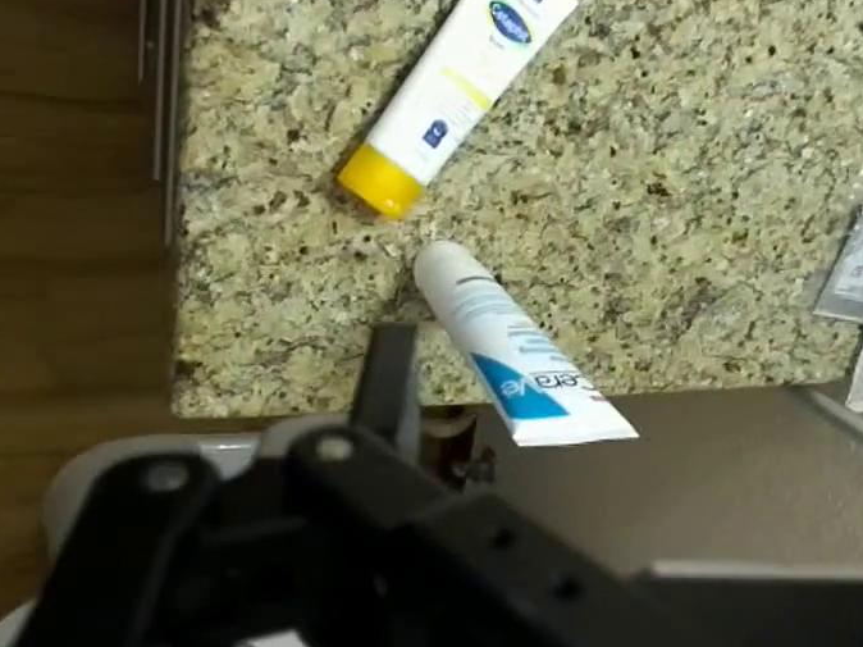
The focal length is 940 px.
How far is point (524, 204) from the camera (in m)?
0.583
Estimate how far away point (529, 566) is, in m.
0.087
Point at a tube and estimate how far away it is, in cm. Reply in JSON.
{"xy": [515, 4], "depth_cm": 51.7}
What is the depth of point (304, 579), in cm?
11.4
